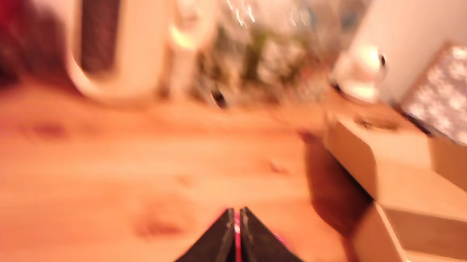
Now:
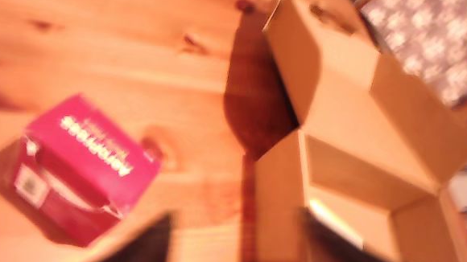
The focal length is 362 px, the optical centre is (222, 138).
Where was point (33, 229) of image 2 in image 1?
out of view
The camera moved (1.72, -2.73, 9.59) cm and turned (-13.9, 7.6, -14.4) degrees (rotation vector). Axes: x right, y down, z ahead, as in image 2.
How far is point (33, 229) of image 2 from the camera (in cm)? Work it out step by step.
In image 1: out of view, so can't triangulate
Estimated depth ≈ 22.3 cm
